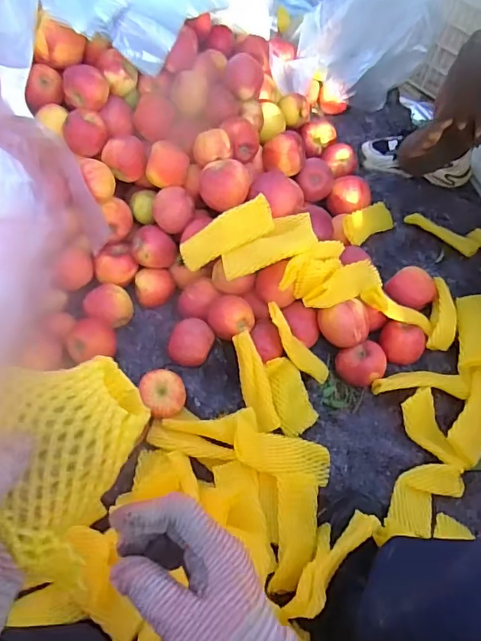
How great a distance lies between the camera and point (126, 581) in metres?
0.295

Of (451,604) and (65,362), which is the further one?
(65,362)

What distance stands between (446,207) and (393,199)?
0.121m

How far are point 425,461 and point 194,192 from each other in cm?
62.5

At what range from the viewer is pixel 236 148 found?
2.941ft

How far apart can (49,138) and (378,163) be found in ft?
2.398

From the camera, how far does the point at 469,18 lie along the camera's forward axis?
3.614ft

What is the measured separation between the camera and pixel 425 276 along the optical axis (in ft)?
3.030

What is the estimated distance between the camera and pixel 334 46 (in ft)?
3.855

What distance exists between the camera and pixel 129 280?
929 millimetres

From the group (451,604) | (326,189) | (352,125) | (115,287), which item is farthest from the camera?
(352,125)

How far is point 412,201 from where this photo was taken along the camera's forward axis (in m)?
1.105

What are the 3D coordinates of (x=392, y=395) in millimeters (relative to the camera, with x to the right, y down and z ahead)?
(272, 134, 870)

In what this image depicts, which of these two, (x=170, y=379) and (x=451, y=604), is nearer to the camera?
(x=451, y=604)

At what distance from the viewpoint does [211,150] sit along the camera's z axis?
33.74 inches

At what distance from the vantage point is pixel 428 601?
0.533 meters

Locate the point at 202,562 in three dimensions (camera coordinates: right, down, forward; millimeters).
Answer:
(-23, 149, 299)

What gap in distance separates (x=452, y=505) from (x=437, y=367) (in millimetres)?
246

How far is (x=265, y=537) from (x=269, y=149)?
27.72 inches

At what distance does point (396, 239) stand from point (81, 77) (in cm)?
70.1

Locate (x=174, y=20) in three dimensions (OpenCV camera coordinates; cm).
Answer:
(-11.9, -54.1, 87.8)

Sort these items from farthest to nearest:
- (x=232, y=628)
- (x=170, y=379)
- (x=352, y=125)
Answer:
(x=352, y=125) → (x=170, y=379) → (x=232, y=628)

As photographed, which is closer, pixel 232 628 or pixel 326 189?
pixel 232 628
